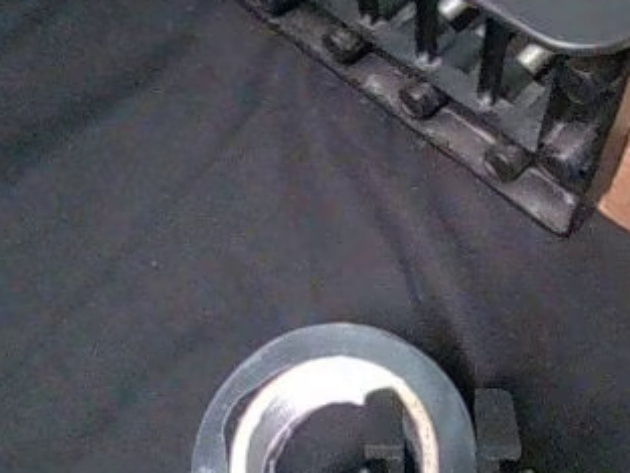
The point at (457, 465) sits 17.8 cm from the camera.
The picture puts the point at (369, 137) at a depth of 23.3 cm.
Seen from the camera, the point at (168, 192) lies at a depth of 23.3 cm.
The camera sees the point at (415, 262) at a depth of 21.2 cm.
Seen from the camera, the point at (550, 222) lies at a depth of 20.9 cm.
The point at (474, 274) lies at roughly 20.8 cm from the camera.
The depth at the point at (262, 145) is 23.7 cm.
